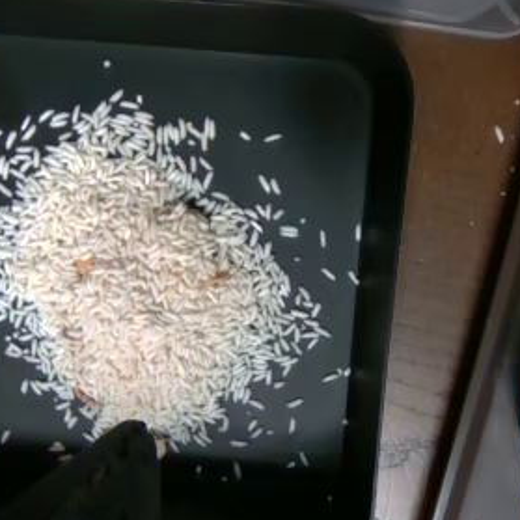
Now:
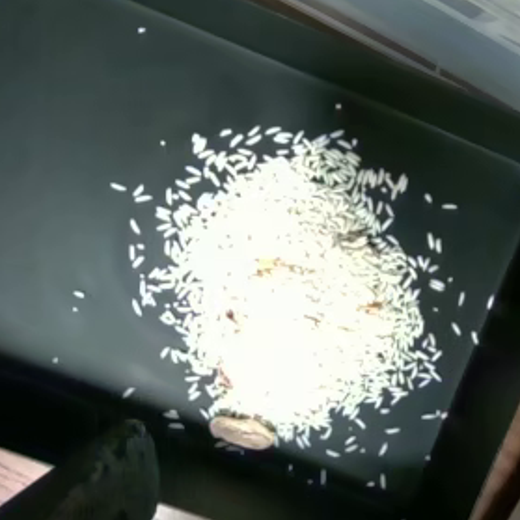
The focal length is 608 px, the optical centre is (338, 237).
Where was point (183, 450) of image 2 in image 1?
hidden
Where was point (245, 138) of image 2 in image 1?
[19, 134]
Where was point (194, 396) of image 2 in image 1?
[72, 422]
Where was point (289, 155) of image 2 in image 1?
[73, 138]
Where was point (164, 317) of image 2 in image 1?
[10, 351]
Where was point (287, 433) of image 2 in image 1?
[182, 435]
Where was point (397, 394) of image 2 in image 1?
[287, 363]
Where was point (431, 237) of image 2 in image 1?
[264, 180]
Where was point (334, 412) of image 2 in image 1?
[224, 401]
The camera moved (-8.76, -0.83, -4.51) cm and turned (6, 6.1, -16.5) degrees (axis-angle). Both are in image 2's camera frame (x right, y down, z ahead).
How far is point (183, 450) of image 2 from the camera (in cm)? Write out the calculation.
In image 1: hidden, so can't triangulate
Estimated depth ≈ 26.2 cm
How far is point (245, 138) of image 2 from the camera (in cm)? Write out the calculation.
In image 1: (19, 134)
Lens distortion: small
Without the rotation = (19, 134) rotated by (-6, -6.1, 16.5) degrees = (-24, 95)
Parallax in x = -24 - 245 = -269 px
Pixels from centre = -24 - 338 = -362 px
Depth = (focal length * move right - pixels from centre * move ahead) / parallax = (608 * (-8.76) - (-362) * (-4.51)) / (-269) = (-5326.08 - 1632.62) / (-269) = -6958.7 / (-269) = 25.9 cm
